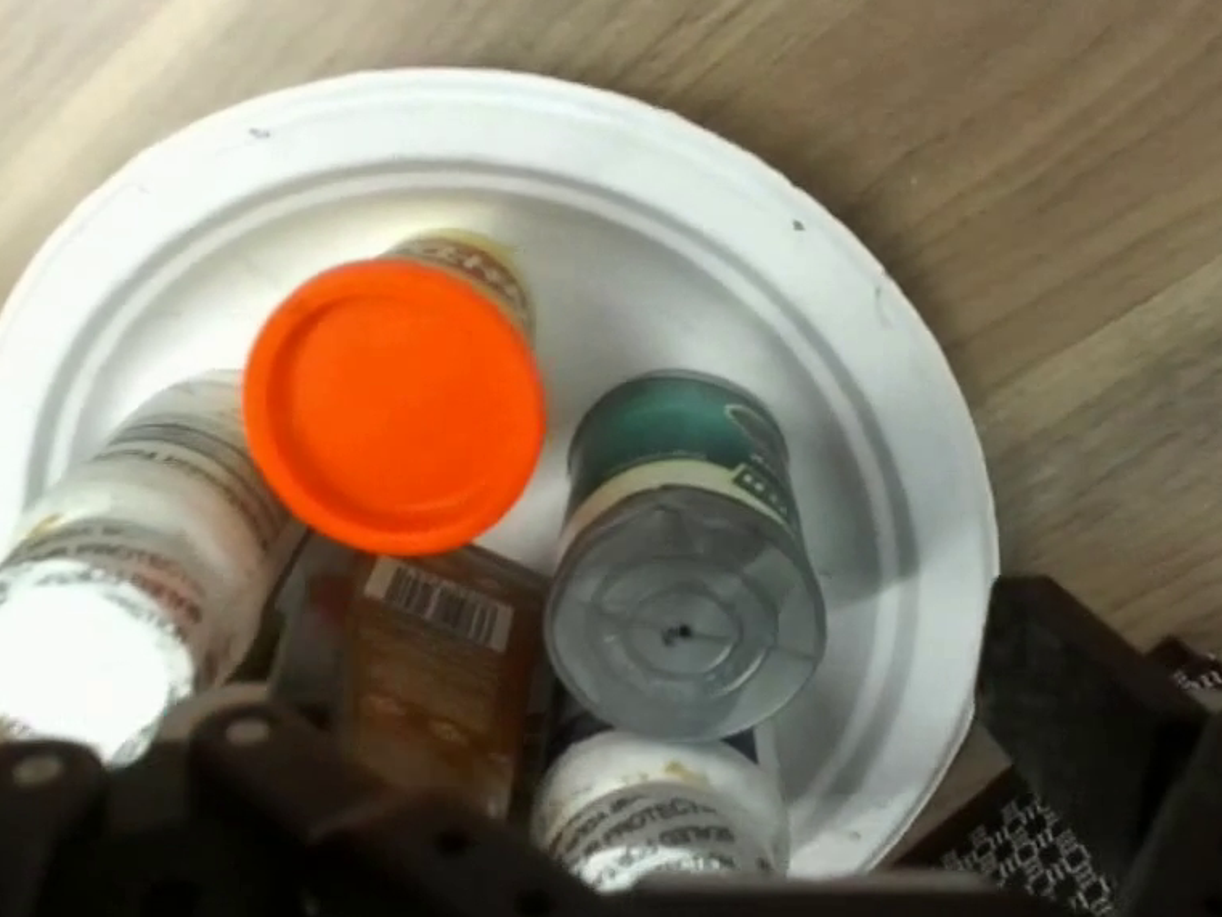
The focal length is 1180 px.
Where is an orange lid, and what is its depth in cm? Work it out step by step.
Position in the image: (392, 371)
Edges: (244, 406), (541, 406)
Size in pixels = 541 - 244 = 297 px
Real size ~ 5.0 cm
Distance from the camera = focal length * real size / size in pixels = 1180 * 5.0 / 297 = 19.9 cm
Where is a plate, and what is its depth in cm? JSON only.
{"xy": [699, 272], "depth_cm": 22.1}
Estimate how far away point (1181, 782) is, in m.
0.101
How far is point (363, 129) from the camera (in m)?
0.209
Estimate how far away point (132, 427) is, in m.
0.227
